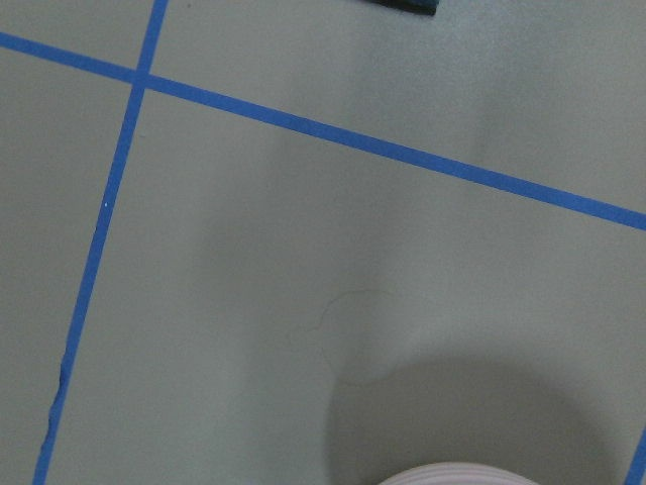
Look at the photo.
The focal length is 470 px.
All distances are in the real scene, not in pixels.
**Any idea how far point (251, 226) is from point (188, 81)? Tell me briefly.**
The distance is about 111 mm.

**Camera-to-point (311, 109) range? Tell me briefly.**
It's 318 mm away.

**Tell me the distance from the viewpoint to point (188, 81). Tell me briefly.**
Around 327 mm.

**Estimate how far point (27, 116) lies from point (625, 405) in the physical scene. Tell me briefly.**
Best guess: 464 mm.

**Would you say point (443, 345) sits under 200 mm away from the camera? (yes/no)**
no

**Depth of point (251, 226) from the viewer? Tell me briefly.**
Depth: 329 mm.

